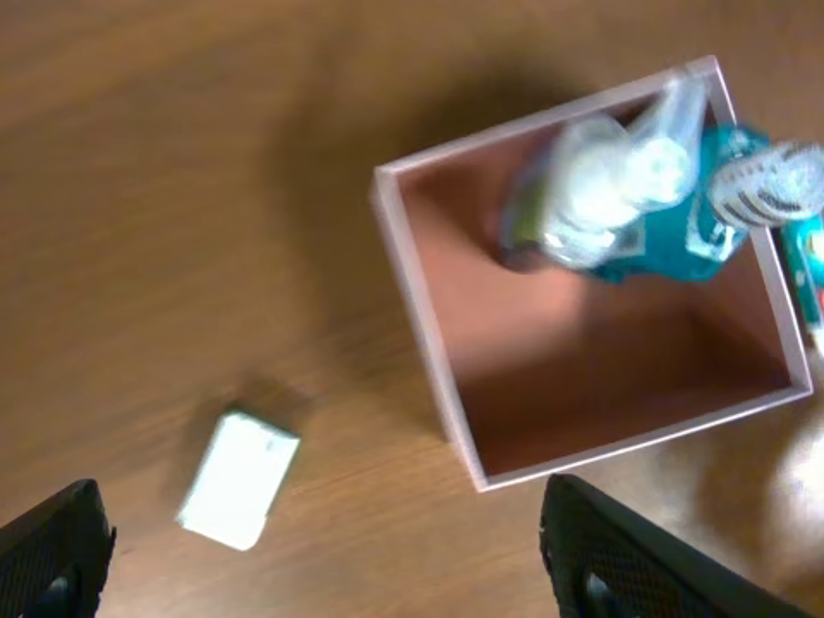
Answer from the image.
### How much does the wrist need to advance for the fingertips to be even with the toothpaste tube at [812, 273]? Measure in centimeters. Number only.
27.8

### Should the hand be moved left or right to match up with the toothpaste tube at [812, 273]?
right

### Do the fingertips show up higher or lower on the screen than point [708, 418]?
lower

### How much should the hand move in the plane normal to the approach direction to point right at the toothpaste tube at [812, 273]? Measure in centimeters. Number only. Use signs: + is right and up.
[32.7, -7.0]

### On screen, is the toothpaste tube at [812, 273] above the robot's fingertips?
yes

